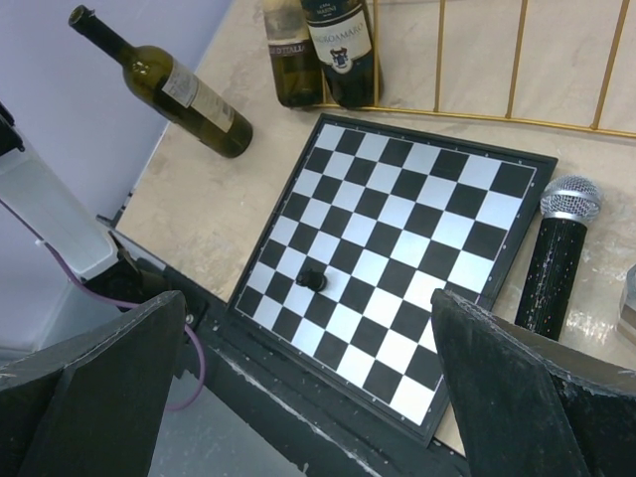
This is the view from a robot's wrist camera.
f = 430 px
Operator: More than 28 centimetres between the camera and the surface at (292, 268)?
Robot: yes
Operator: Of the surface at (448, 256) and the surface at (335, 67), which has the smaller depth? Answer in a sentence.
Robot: In the comparison between the surface at (448, 256) and the surface at (335, 67), the closer to the camera is the surface at (448, 256).
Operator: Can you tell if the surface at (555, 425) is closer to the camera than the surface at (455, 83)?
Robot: yes
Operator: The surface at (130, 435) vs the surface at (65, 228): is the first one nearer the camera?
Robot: yes
